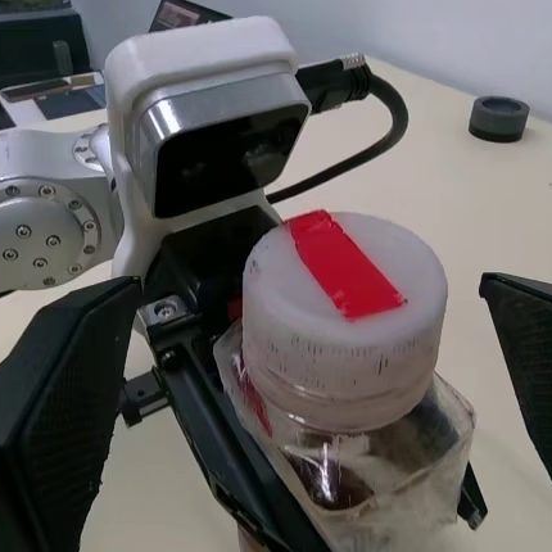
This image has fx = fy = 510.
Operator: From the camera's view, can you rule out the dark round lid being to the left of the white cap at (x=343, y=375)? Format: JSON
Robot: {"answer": "yes"}
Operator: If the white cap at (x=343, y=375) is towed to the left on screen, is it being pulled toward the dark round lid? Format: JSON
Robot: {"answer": "no"}
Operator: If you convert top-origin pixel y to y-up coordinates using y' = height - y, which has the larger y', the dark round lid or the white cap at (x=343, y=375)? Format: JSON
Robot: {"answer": "the dark round lid"}
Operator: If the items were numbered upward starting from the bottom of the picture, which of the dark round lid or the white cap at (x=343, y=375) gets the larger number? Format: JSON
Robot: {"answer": "the dark round lid"}
